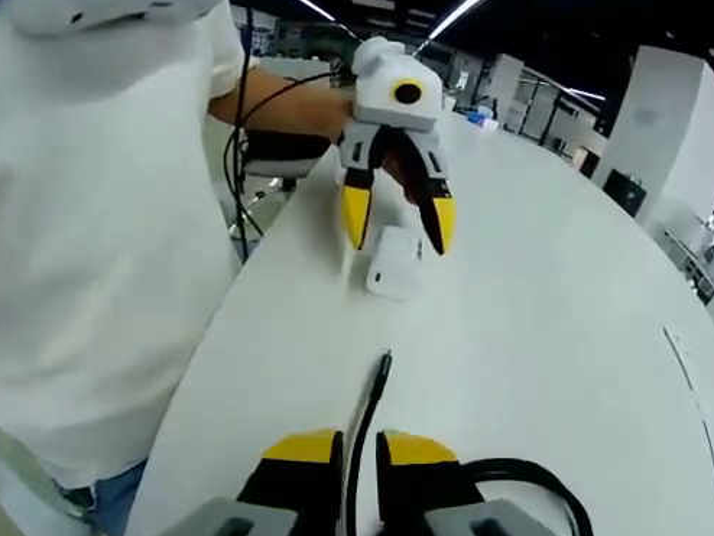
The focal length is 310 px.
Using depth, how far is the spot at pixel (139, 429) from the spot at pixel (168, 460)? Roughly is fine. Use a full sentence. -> A straight line from the spot at pixel (139, 429) to the spot at pixel (168, 460) would be 107 mm long.
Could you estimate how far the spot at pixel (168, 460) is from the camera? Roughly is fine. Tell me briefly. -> The depth of the spot at pixel (168, 460) is 105 mm.
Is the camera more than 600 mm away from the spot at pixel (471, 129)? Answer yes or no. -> yes
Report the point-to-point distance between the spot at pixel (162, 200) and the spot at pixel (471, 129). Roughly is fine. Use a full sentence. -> The spot at pixel (471, 129) lies at a distance from the spot at pixel (162, 200) of about 1262 mm.
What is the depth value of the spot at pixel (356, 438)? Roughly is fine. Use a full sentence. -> The estimated depth of the spot at pixel (356, 438) from the camera is 132 mm.
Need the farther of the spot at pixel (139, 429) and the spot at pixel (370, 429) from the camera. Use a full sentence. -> Seen from the camera, of the spot at pixel (139, 429) and the spot at pixel (370, 429) the further one is the spot at pixel (139, 429).
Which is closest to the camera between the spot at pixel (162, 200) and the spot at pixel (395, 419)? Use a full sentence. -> Of the two, the spot at pixel (162, 200) and the spot at pixel (395, 419), the one nearest the camera is the spot at pixel (395, 419).
